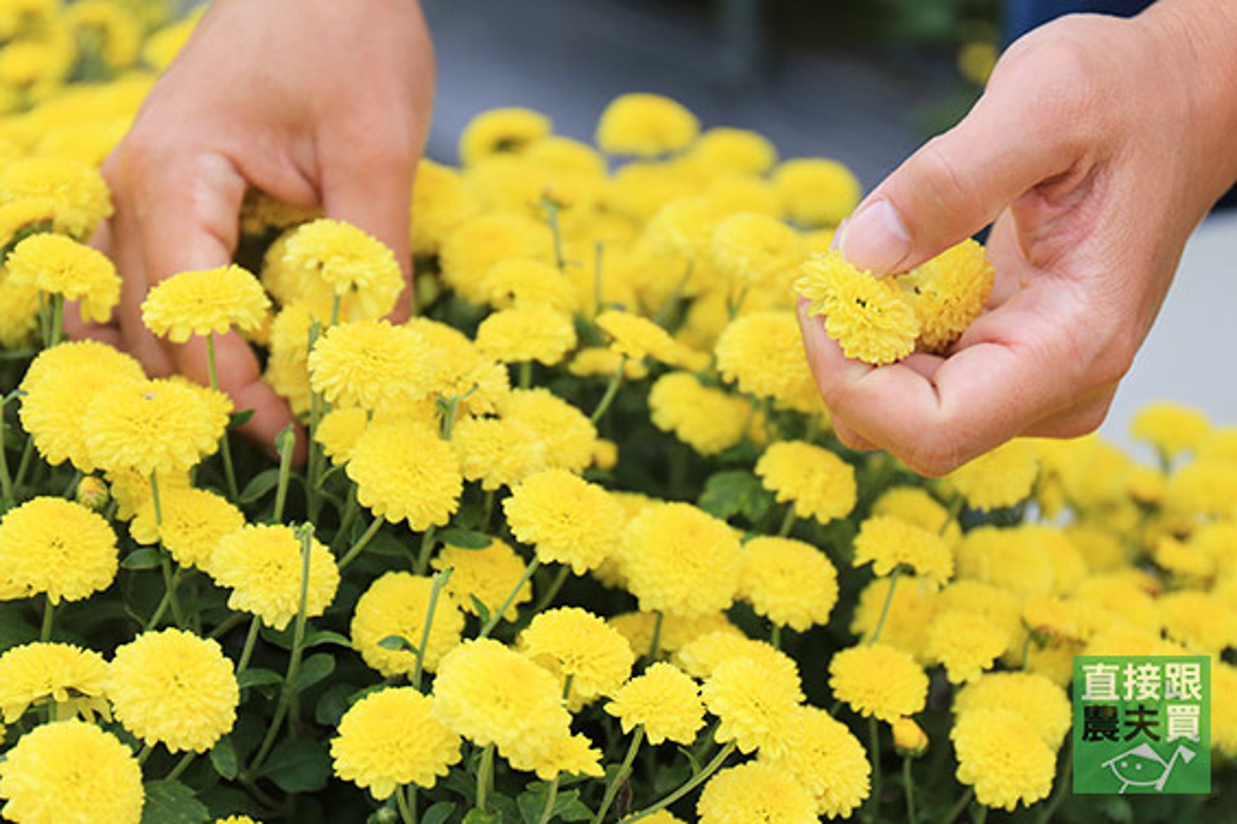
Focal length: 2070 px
Find the depth of the green leaf near column 735, row 495. In centimetres, please. Approximately 60.2 cm.
Between the green stem near column 291, row 661 and the yellow chrysanthemum flower near column 151, row 427, what's the distance, in centimetres? Approximately 6.7 cm.
Give the 3D distance separating the spot at pixel column 547, row 492 and the green leaf near column 735, row 495. In centimetres, please. Approximately 10.0 cm.
How far away does the yellow chrysanthemum flower near column 151, row 427 sit from the point where this was shot, in centimetres? Approximately 50.2 cm.
Tell me the distance from the camera to the green stem near column 291, row 661. In centimetres, please. Approximately 51.2 cm.
Depth estimate for the spot at pixel column 1122, row 248, please. In centimetres, please. Approximately 53.2 cm.
